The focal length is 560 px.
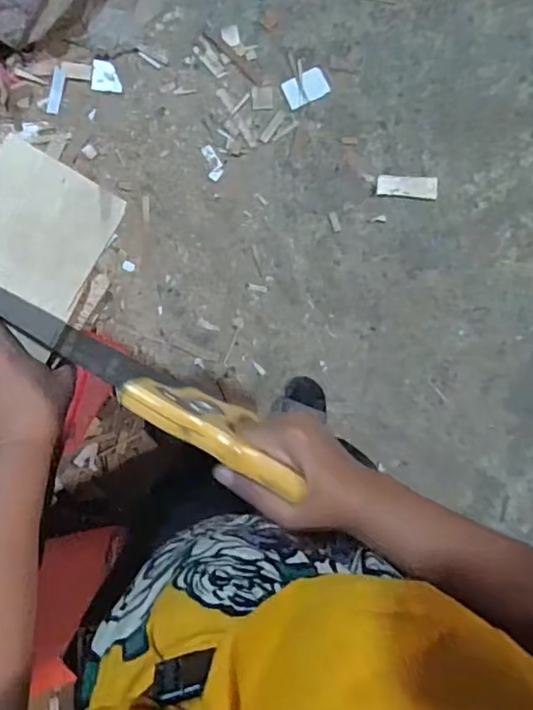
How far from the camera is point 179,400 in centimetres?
40.3

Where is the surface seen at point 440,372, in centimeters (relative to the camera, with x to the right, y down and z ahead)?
(37.1, 3.5, 124.8)

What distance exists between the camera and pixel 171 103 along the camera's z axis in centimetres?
109.0

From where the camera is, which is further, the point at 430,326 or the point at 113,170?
the point at 430,326

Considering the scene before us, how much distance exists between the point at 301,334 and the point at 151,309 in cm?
32.4

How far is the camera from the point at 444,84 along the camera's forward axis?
1.147 m

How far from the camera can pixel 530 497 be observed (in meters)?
1.337

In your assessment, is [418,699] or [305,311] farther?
[305,311]

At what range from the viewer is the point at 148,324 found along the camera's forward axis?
117.5cm

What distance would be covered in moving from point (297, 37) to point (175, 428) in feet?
3.228

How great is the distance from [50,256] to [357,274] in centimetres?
84.3

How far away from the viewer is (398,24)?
1116mm

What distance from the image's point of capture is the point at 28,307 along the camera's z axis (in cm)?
44.8

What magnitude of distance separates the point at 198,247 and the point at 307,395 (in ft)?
1.301

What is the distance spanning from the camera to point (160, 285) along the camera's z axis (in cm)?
116.8

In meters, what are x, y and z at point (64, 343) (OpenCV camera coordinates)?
(-0.176, -0.011, 0.475)

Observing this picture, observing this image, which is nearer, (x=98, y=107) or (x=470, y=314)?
(x=98, y=107)

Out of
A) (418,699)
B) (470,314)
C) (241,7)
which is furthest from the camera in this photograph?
(470,314)

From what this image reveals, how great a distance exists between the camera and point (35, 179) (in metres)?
0.432

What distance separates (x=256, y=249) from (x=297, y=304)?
147mm

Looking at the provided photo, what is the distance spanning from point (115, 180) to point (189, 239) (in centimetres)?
19.1

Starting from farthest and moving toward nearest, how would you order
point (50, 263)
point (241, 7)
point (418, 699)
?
point (241, 7) → point (50, 263) → point (418, 699)

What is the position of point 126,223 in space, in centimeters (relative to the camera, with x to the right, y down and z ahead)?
(-29.3, -27.4, 113.1)
